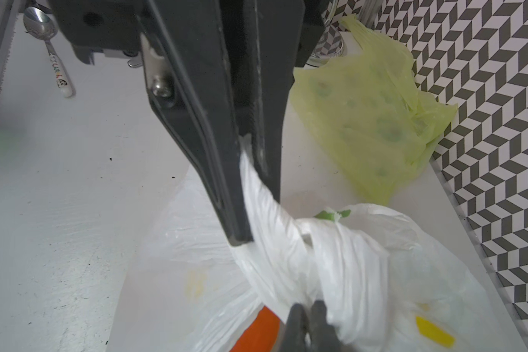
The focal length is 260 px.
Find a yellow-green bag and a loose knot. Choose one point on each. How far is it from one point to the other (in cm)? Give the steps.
Yellow-green bag: at (363, 120), depth ≈ 51.5 cm
Loose knot: at (316, 248), depth ≈ 8.6 cm
Offset in the image plane ≈ 17.8 cm
Depth offset = 51.5 − 8.6 = 42.9 cm
Distance = √(offset in the image plane² + depth offset²) = √(17.8² + 42.9²) = 46.4 cm
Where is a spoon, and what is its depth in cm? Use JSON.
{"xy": [52, 48], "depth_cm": 42.9}
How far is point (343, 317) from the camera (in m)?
0.08
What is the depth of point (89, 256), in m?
0.31
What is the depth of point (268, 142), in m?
0.09
